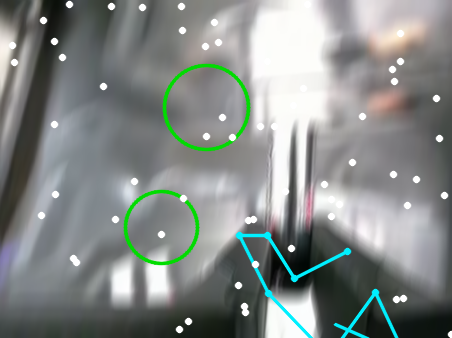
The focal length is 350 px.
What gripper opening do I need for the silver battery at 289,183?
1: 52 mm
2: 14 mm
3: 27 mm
2

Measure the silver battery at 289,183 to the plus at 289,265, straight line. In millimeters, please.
23 mm.

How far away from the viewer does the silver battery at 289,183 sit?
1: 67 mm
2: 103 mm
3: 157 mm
2

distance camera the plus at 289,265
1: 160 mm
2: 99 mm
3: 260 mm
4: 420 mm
2

